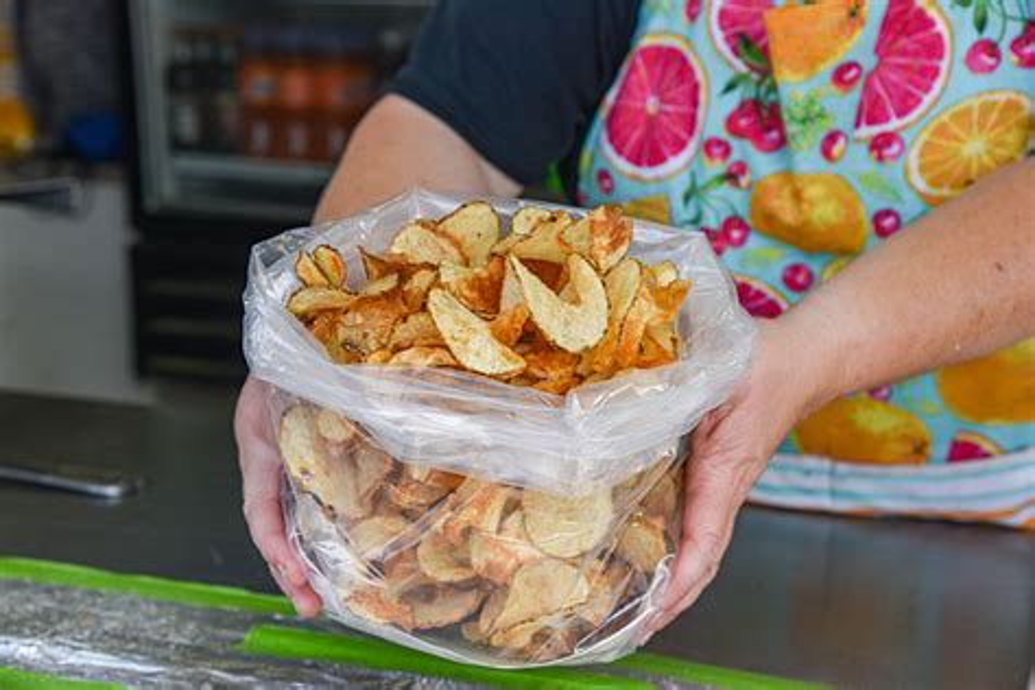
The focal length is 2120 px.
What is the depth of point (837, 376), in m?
1.200
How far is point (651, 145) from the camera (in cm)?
147.4
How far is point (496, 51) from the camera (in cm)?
145.9
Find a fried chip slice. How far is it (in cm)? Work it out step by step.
Pixel: (317, 466)
Endpoints: (284, 413), (354, 516)
Apparent size = √((354 - 284)² + (516 - 413)²) = 125 px
Real size ≈ 6.0 cm
Distance from the camera = focal length · real size / apparent size = 2120 · 6.0 / 125 = 101.8 cm
